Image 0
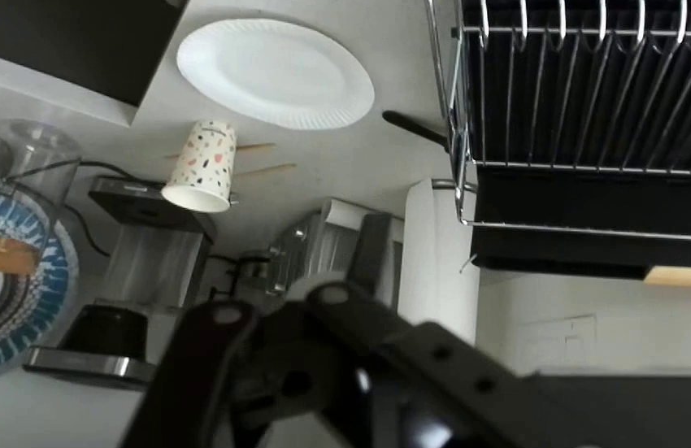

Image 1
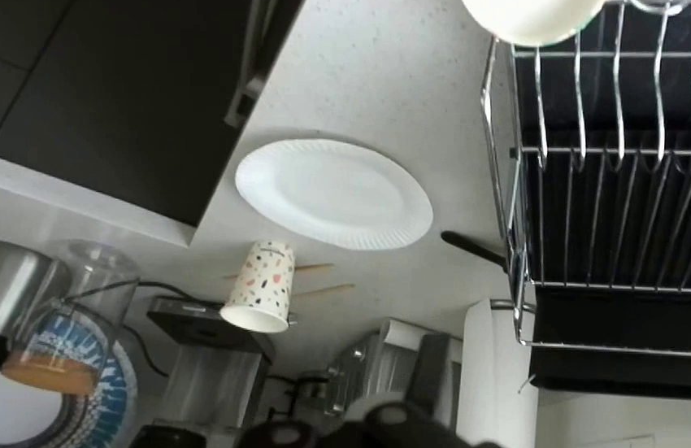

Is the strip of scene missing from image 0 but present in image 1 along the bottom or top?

Top.

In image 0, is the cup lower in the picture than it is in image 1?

No.

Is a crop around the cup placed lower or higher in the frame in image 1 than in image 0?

Lower.

